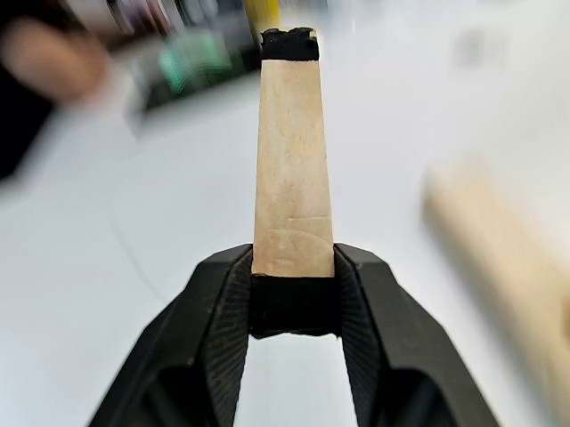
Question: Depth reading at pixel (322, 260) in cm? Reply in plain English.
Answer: Pixel (322, 260) sits about 9cm away.

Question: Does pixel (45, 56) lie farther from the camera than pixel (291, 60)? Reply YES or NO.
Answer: YES.

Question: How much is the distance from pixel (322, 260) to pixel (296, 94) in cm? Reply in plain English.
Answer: roughly 7cm

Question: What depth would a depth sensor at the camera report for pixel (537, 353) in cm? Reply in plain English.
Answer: It's 11cm away.

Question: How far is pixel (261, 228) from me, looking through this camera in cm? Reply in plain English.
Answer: Looks like 9cm.

